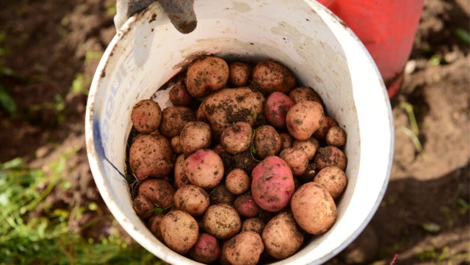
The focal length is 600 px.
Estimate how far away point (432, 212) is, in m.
1.001
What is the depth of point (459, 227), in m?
0.994
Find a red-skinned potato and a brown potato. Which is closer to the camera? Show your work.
Red-skinned potato: pixel (150, 156), depth ≈ 76.5 cm
Brown potato: pixel (314, 208), depth ≈ 69.0 cm
Depths: 69.0 < 76.5
Closer: brown potato
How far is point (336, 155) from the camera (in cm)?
75.3
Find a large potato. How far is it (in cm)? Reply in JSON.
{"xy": [232, 108], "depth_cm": 79.7}
